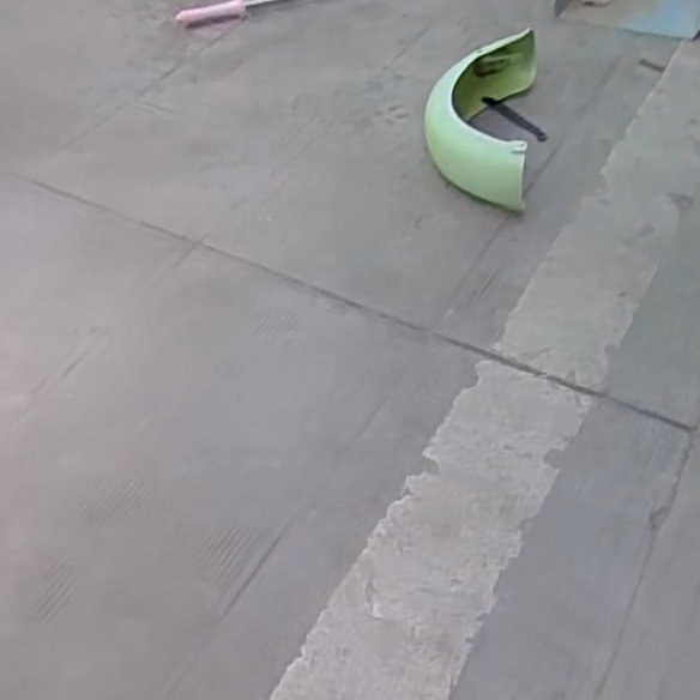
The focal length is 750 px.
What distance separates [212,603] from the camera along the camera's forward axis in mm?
794

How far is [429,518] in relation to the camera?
82.5 cm

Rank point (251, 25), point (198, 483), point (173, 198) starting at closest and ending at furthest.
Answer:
point (198, 483) → point (173, 198) → point (251, 25)

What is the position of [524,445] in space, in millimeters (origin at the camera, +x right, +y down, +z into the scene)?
(205, 112, 877)

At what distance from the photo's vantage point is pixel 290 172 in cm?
125.3

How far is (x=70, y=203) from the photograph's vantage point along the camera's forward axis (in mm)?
1213

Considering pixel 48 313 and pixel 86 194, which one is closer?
pixel 48 313

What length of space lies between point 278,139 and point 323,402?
551 mm

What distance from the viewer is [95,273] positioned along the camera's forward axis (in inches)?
44.07

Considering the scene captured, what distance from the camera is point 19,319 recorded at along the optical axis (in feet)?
3.532

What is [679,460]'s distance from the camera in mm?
857

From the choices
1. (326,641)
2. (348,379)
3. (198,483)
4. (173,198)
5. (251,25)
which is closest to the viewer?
(326,641)

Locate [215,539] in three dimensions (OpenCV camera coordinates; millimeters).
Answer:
(-152, 215, 845)

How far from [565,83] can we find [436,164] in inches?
17.43

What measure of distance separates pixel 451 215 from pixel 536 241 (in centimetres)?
13.4

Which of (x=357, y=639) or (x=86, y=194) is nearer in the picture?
(x=357, y=639)

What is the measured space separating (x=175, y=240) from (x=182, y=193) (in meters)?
0.100

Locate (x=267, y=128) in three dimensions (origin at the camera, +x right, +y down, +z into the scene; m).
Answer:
(-0.144, -0.389, 1.312)

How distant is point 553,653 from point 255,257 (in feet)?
2.232

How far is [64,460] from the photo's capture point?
918 millimetres

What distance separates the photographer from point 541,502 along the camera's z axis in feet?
2.735

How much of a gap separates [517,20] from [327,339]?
3.260 ft

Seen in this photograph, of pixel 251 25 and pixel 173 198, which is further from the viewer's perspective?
pixel 251 25
